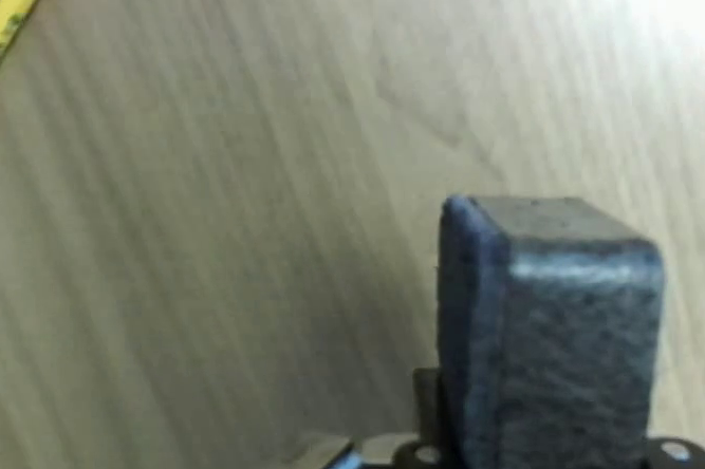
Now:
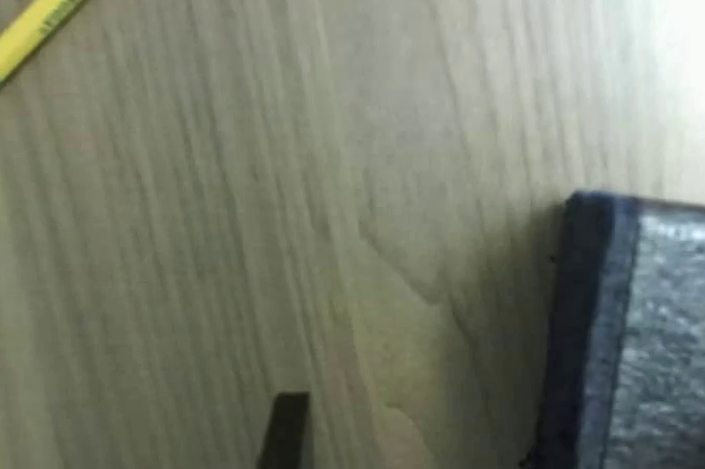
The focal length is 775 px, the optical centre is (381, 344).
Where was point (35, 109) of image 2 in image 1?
[58, 38]
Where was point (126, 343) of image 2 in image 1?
[183, 244]
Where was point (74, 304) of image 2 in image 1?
[129, 217]
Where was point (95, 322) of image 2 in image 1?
[151, 230]
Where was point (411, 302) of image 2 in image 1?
[437, 150]
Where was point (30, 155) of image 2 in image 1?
[60, 85]
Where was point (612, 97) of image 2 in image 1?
out of view
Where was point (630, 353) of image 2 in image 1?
moved
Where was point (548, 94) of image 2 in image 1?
out of view
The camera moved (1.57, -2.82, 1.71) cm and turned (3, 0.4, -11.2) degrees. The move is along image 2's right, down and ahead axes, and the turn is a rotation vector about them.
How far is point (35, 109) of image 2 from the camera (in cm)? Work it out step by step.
Same point in image 1: (58, 38)
Lens distortion: small
Corrected for the turn = (58, 38) rotated by (-3, -0.4, 11.2) degrees = (119, 27)
Disparity in x = 119 − 35 = 84 px
Pixels from centre = 119 − 381 = -262 px
Depth = (focal length × move right − pixels from centre × move ahead) ÷ disparity = (775 × 1.57 − (-262) × 1.71) ÷ 84 = (1216.75 − (-448.02)) ÷ 84 = 1664.77 ÷ 84 = 19.8 cm
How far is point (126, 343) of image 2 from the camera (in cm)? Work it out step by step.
Same point in image 1: (183, 244)
Lens distortion: small
Corrected for the turn = (183, 244) rotated by (-3, -0.4, 11.2) degrees = (198, 248)
Disparity in y = 248 − 343 = -95 px
Pixels from centre = 248 − 344 = -96 px
Depth = (focal length × move down − pixels from centre × move ahead) ÷ disparity = (775 × (-2.82) − (-96) × 1.71) ÷ (-95) = (-2185.5 − (-164.16)) ÷ (-95) = -2021.34 ÷ (-95) = 21.3 cm
